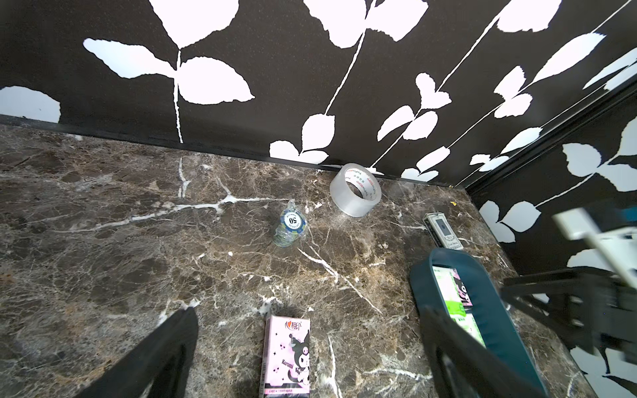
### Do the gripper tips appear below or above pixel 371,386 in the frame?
The gripper tips appear above pixel 371,386 in the frame.

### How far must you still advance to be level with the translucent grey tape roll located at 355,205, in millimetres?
Around 316 millimetres to go.

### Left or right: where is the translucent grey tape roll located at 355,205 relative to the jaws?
Easy: right.

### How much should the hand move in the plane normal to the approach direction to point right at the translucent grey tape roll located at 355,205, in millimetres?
You'd move 82 millimetres to the right and 128 millimetres down.

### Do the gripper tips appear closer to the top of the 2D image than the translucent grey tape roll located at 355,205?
No.

